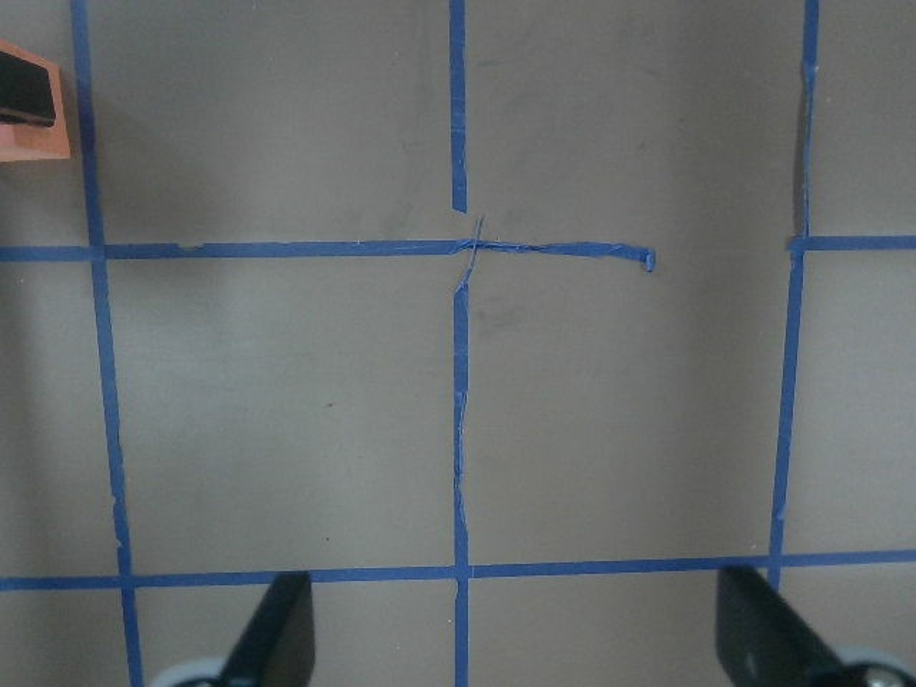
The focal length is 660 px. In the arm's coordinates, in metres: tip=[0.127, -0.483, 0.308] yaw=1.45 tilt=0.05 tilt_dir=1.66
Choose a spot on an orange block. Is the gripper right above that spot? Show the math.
Orange block: at (23, 142)
Spot straight below the gripper: (460, 388)
Offset right in the picture ≈ -0.249 m
Offset up in the picture ≈ 0.160 m
Picture right, in the arm's axes = (cos(yaw), sin(yaw)) = (cos(1.45), sin(1.45)) = (0.121, 0.993)
Picture up, in the arm's axes = (-sin(yaw), cos(yaw)) = (-0.993, 0.121)
Move = offset right × picture right + offset up × picture up = -0.249 × (0.121, 0.993) + 0.160 × (-0.993, 0.121) = (-0.189, -0.228) m
New position = tip + move = (0.127, -0.483) + (-0.189, -0.228) = (-0.062, -0.711) m
Length of the move = √((-0.189)² + (-0.228)²) = 0.296 m
Lined up (within 0.02 m)? 0.296 ≥ 0.02, so no
